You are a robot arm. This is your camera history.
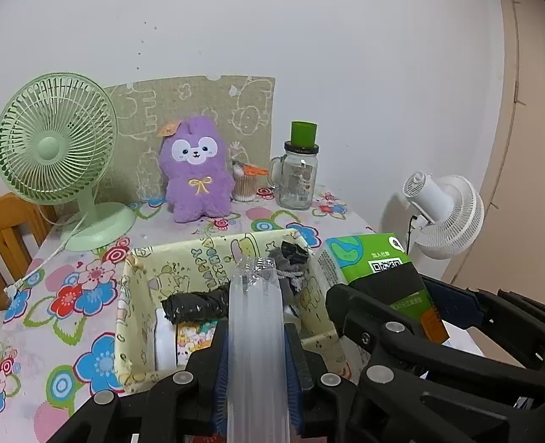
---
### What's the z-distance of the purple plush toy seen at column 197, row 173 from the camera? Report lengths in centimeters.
approx. 47.6 centimetres

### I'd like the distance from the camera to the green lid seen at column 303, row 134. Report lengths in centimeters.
approx. 50.2 centimetres

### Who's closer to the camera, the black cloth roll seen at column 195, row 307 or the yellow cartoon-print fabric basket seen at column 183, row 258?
the black cloth roll

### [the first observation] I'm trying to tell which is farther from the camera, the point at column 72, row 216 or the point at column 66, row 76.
the point at column 72, row 216

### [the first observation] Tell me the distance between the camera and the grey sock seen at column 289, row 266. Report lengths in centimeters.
approx. 25.5 centimetres

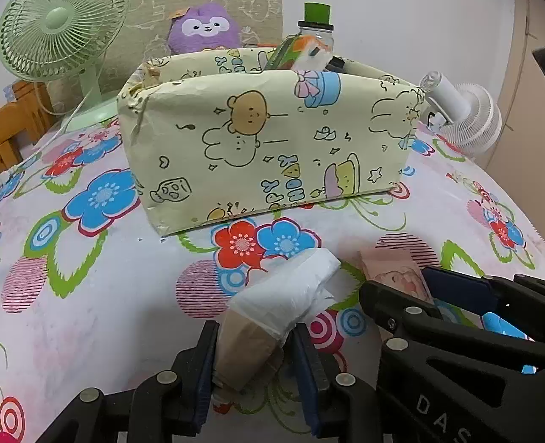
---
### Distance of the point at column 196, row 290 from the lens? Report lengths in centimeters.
approx. 13.8 centimetres

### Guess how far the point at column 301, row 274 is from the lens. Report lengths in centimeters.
approx. 12.3 centimetres

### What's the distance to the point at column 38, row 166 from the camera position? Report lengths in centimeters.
approx. 25.8 centimetres

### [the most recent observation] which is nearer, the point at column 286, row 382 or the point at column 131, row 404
the point at column 131, row 404

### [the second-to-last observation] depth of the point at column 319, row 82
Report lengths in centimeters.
approx. 58.3 centimetres

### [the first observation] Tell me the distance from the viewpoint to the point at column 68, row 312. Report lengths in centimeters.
approx. 26.7 centimetres

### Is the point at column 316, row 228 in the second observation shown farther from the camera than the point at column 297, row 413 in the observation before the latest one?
yes

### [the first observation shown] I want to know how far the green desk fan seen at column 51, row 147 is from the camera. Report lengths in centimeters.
approx. 25.8 centimetres

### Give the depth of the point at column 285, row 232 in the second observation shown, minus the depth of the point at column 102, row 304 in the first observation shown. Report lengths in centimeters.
-11.8 centimetres

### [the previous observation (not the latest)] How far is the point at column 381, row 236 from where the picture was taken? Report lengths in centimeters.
approx. 14.2 centimetres

